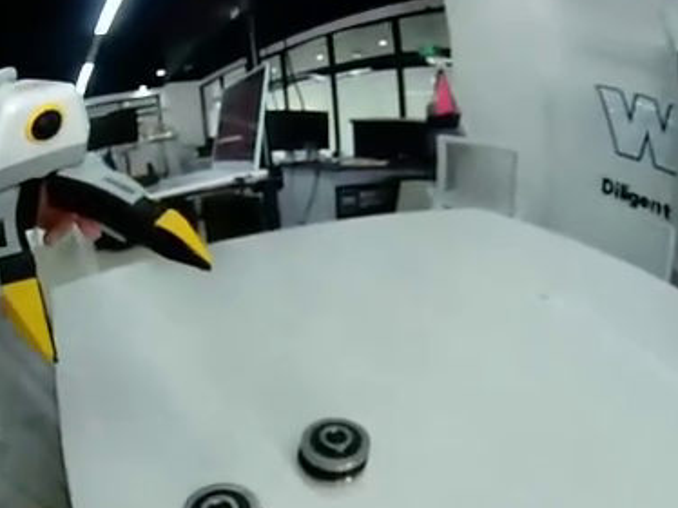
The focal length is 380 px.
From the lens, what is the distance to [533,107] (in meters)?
2.027

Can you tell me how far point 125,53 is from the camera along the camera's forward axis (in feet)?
11.562

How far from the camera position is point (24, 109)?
0.517 ft

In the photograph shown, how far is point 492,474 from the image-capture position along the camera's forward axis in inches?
8.08

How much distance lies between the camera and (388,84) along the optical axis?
11.851 feet

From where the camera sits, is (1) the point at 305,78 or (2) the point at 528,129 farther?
(1) the point at 305,78

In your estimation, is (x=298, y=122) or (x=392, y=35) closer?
(x=298, y=122)

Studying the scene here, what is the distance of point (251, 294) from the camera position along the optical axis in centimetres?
44.7

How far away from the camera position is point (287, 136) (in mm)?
2656

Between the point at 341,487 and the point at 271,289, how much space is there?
0.303 meters

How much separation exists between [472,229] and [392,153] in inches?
95.25

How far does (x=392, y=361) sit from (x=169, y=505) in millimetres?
218

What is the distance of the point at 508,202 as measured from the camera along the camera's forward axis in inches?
67.63

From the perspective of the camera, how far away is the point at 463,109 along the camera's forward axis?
7.704 ft

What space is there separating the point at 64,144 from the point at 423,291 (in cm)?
41.6

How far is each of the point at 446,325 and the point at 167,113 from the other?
16.371 feet

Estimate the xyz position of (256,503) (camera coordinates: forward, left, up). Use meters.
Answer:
(0.157, 0.037, -0.123)

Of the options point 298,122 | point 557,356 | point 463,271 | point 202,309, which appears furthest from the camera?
point 298,122

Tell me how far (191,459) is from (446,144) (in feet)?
5.956

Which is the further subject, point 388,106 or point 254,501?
point 388,106

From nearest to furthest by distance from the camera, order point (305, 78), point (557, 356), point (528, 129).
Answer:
point (557, 356)
point (528, 129)
point (305, 78)

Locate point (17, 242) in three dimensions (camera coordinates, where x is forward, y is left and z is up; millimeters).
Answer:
(170, 186, 19)

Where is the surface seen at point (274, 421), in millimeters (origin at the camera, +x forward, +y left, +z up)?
(242, 42, -115)
